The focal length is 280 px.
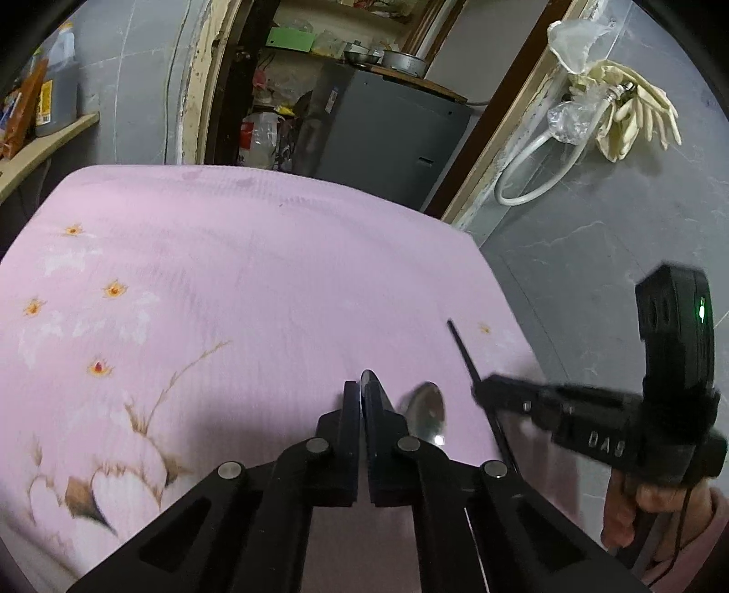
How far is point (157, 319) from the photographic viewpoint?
0.12 meters

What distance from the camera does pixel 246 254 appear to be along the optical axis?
16.1 centimetres

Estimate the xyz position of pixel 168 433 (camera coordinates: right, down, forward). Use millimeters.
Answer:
(-82, 49, 92)

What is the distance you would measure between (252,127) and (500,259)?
1216 millimetres

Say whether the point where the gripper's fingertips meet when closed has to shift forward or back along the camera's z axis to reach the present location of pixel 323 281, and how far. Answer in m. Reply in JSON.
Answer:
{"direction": "forward", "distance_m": 0.043}

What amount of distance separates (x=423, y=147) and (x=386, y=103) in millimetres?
230

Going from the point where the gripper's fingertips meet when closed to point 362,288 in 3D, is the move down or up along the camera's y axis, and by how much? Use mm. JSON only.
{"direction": "up", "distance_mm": 54}

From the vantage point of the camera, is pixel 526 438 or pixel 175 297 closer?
pixel 175 297

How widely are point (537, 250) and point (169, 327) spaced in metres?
0.75

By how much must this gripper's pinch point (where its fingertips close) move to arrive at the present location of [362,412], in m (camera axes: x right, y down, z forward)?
(0.001, 0.002, -0.027)

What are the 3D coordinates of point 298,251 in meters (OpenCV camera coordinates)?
(-0.041, -0.044, 0.179)

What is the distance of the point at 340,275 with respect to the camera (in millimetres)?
183

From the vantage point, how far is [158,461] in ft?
0.27

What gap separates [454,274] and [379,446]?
0.20m

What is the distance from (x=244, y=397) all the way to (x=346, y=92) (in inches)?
34.82

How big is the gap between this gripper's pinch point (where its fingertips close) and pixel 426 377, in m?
0.05

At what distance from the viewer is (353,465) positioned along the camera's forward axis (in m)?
0.07

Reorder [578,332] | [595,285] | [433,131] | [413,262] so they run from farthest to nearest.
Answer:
1. [433,131]
2. [578,332]
3. [595,285]
4. [413,262]

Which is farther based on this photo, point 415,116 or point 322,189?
point 415,116

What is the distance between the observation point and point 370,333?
0.543 feet

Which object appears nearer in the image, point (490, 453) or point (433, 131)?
point (490, 453)

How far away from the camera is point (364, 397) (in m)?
0.11

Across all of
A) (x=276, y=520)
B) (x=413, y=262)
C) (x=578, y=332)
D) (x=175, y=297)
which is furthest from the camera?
(x=578, y=332)

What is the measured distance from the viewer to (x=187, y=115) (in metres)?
0.35

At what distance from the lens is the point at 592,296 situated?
0.45 meters

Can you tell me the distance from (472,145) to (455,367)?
2.337 ft

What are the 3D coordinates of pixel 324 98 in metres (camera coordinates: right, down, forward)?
(-0.132, -0.815, 0.801)
